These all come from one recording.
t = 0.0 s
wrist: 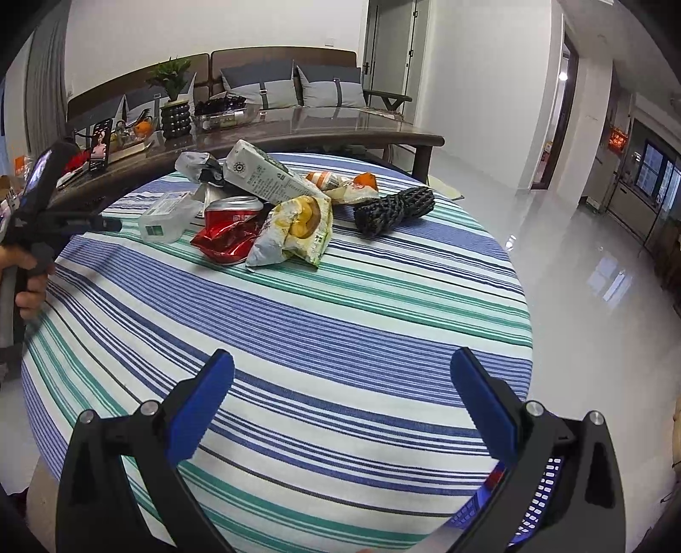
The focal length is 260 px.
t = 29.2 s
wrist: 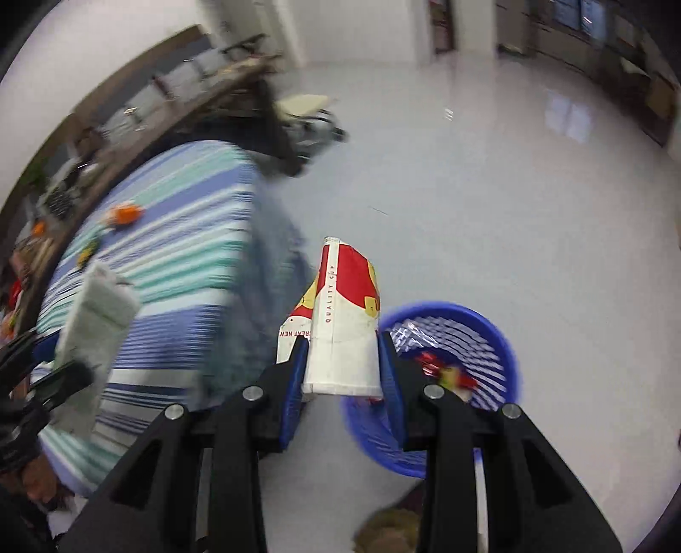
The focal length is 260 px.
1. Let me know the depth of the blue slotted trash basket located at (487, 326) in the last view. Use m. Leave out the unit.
0.348
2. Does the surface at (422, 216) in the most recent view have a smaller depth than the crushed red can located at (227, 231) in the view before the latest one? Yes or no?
no
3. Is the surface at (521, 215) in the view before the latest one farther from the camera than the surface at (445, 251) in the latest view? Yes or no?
yes
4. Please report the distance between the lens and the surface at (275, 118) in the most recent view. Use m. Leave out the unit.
0.782
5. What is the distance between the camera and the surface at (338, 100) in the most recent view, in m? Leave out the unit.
1.372
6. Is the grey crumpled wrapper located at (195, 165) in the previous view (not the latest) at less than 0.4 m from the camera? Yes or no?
yes
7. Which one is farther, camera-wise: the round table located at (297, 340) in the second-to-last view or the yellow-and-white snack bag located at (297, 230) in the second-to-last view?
yellow-and-white snack bag
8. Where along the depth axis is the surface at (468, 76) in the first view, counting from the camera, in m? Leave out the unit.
1.768
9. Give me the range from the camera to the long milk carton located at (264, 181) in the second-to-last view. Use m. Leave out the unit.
0.251
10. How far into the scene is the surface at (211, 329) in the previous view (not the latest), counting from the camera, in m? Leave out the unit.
0.183
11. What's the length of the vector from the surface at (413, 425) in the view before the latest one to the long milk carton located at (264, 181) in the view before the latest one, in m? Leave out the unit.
0.255
